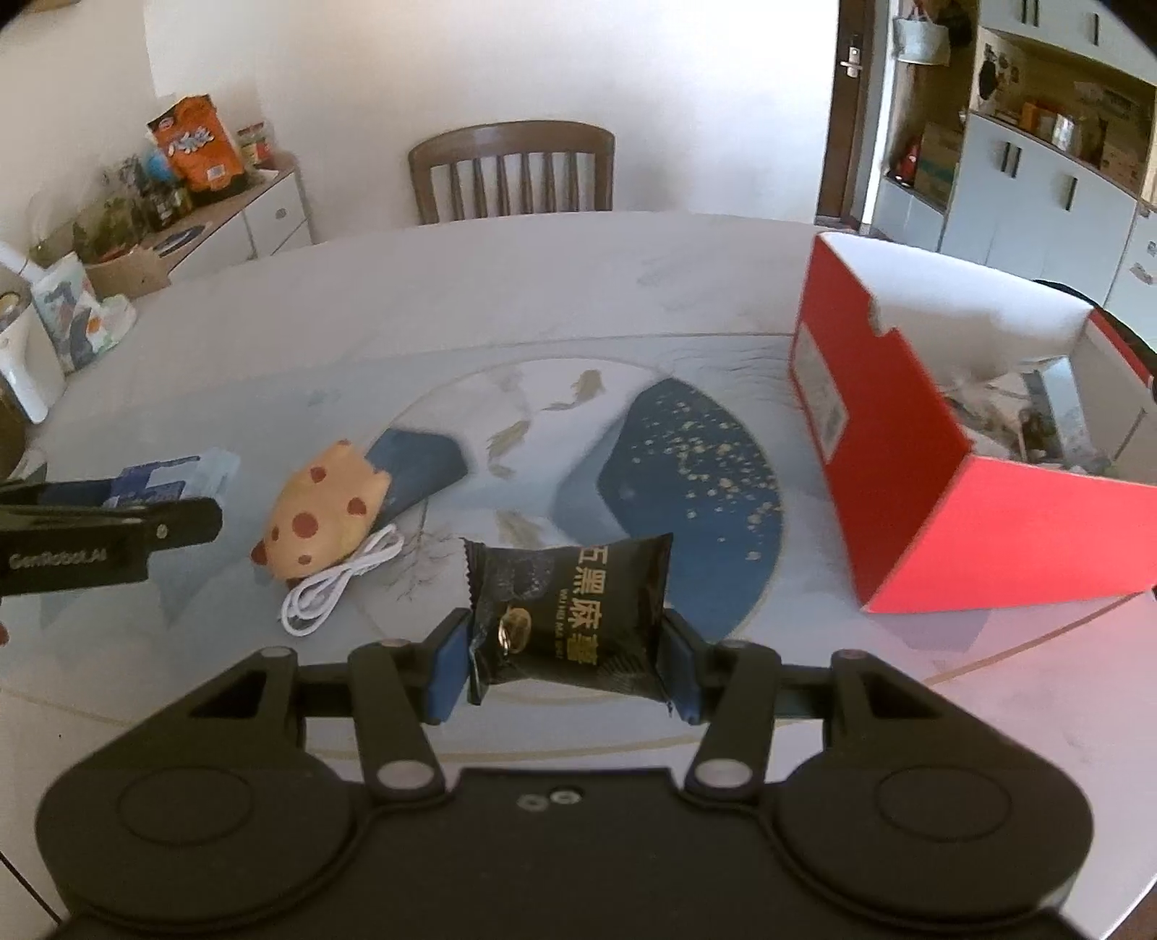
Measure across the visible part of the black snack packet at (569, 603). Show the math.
Actual size ≈ 3.5 cm
Endpoints: (568, 546), (572, 684)
Size in the image = √((572 - 568)² + (684 - 546)²) = 138 px
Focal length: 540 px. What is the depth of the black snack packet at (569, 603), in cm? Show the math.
Distance = focal length · actual size / size in the image = 540 · 3.5 / 138 = 13.7 cm
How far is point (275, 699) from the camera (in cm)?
6.9
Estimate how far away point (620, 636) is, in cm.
12.4
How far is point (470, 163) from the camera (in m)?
1.049
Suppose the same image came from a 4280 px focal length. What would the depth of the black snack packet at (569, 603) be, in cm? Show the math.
Distance = focal length · actual size / size in the image = 4280 · 3.5 / 138 = 108.6 cm
